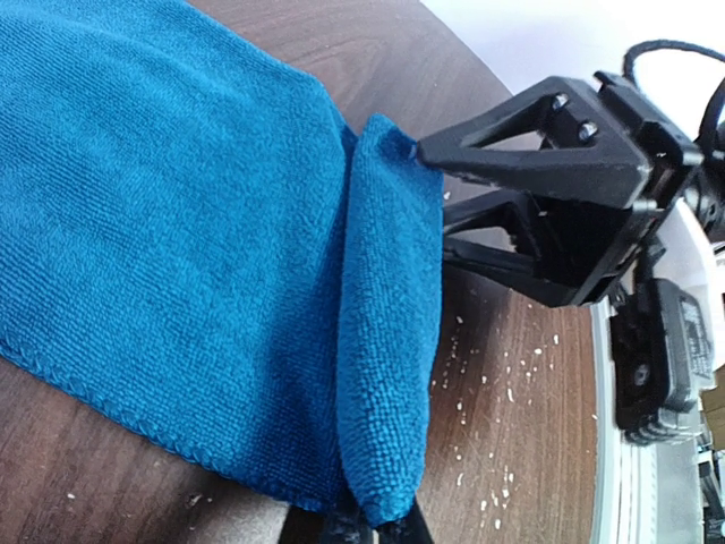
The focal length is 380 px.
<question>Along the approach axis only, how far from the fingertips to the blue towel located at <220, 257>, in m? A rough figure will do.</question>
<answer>I'd say 0.03 m.</answer>
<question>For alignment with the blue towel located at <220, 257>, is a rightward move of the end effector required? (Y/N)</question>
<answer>N.</answer>
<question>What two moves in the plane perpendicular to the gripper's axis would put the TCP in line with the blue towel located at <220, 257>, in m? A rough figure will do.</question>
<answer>Go 0.04 m to the left and 0.05 m up.</answer>
